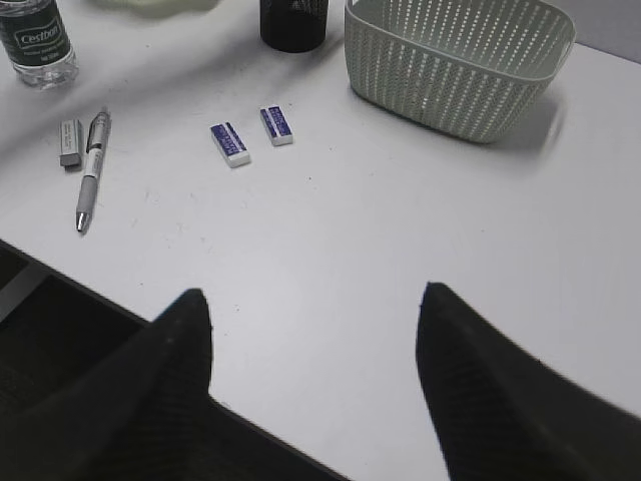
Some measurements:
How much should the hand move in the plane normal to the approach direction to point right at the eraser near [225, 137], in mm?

Left by 78 mm, then down by 44 mm.

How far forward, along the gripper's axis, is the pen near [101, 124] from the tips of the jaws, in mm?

368 mm.

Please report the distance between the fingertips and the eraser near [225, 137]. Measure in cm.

36.1 cm.

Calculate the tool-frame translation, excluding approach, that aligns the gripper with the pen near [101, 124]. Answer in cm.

Left by 19.6 cm, then down by 3.6 cm.

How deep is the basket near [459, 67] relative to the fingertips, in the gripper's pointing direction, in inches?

13.4 in.

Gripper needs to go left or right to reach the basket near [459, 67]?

Right.

